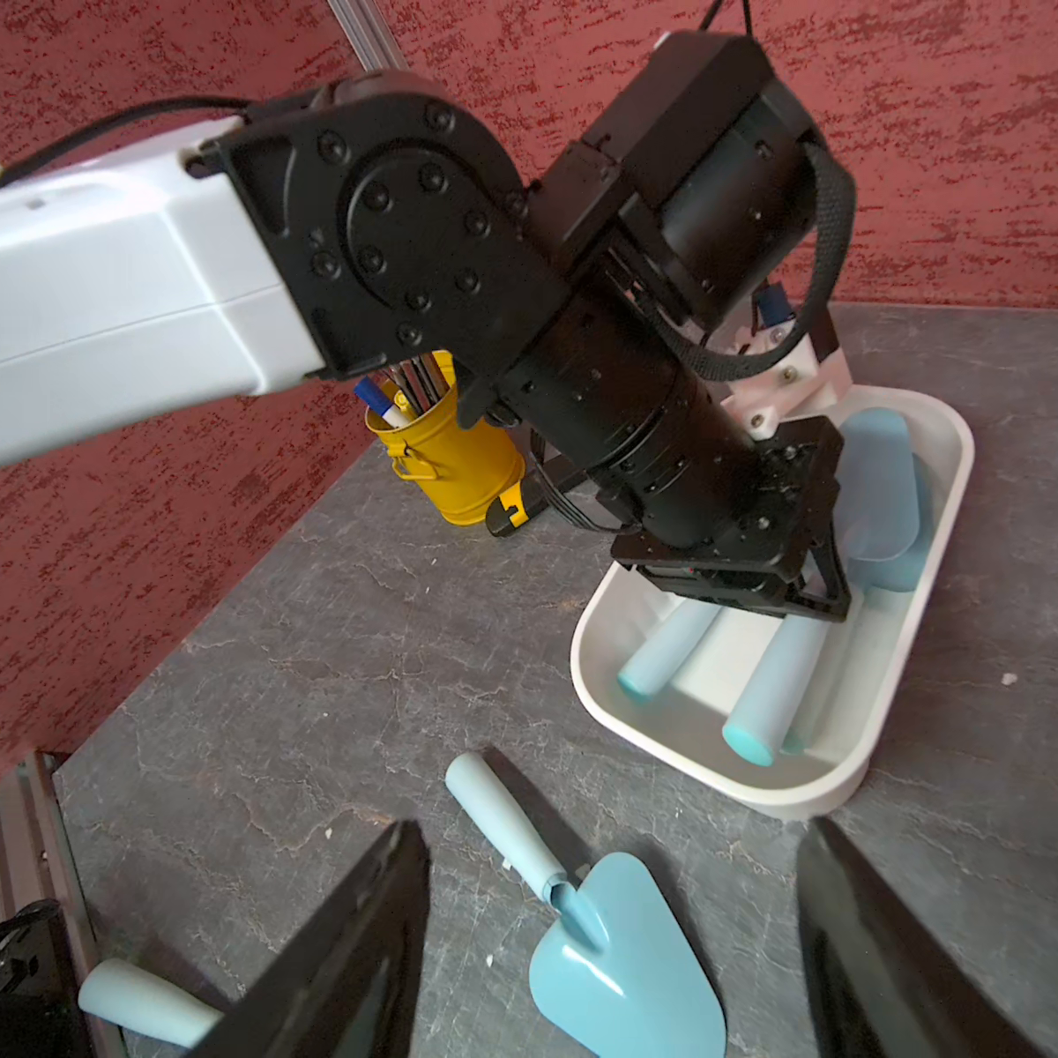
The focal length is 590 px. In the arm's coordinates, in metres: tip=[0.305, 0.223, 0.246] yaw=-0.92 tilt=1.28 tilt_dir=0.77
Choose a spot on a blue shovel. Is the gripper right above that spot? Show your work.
Blue shovel: at (623, 989)
Spot straight below the gripper: (817, 1047)
Offset right in the image: about -0.078 m
Offset up in the image: about 0.019 m
Image right, in the arm's axes = (cos(yaw), sin(yaw)) = (cos(-0.92), sin(-0.92)) = (0.606, -0.796)
Image up, in the arm's axes = (-sin(yaw), cos(yaw)) = (0.796, 0.606)
Move = offset right * image right + offset up * image up = -0.078 * (0.606, -0.796) + 0.019 * (0.796, 0.606) = (-0.032, 0.074) m
New position = tip + move = (0.305, 0.223) + (-0.032, 0.074) = (0.273, 0.297) m
Distance to move = sqrt((-0.032)^2 + 0.074^2) = 0.081 m
Lined up (within 0.02 m)? 0.081 >= 0.02, so no
